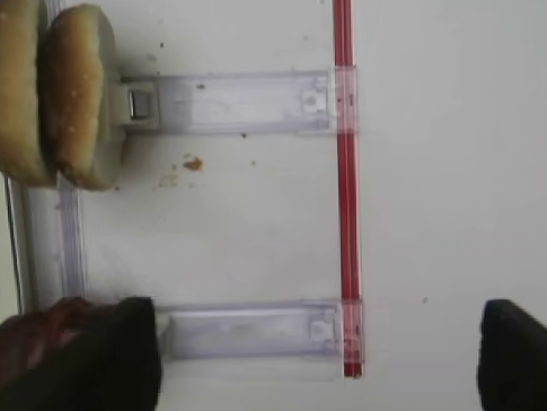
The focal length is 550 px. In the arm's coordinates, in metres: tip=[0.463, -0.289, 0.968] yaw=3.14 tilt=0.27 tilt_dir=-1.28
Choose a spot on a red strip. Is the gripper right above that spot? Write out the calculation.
Red strip: at (345, 195)
Spot straight below the gripper: (345, 205)
Error right in the image ≈ 0.000 m
Error up in the image ≈ 0.005 m
Image right, in the arm's axes = (cos(yaw), sin(yaw)) = (cos(3.14), sin(3.14)) = (-1.000, 0.002)
Image up, in the arm's axes = (-sin(yaw), cos(yaw)) = (-0.002, -1.000)
Move = error right × image right + error up × image up = 0.000 × (-1.000, 0.002) + 0.005 × (-0.002, -1.000) = (0.000, -0.005) m
New position = tip + move = (0.463, -0.289) + (0.000, -0.005) = (0.463, -0.294) m
Distance to move = √(0.000² + (-0.005)²) = 0.005 m
Lined up (within 0.02 m)? 0.005 < 0.02, so yes
